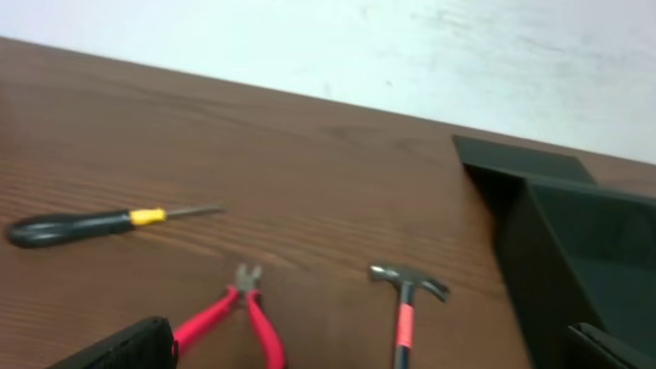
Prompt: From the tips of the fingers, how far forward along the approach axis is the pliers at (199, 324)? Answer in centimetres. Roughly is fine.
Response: 13 centimetres

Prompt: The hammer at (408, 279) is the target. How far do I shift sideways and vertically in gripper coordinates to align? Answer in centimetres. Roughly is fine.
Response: 3 centimetres right; 13 centimetres down

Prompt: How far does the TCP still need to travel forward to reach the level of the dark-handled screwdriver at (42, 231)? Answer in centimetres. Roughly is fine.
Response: 17 centimetres

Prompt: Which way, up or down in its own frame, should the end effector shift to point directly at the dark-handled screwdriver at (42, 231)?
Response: down

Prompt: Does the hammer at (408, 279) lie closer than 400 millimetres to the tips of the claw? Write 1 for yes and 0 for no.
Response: 1

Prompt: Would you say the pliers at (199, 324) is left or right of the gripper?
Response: left

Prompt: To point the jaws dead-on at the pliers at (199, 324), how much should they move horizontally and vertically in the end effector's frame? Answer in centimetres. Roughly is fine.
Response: 11 centimetres left; 11 centimetres down

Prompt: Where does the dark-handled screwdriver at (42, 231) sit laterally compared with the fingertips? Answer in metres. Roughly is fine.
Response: 0.24 metres left

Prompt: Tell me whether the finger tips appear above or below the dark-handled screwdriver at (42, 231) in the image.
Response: below

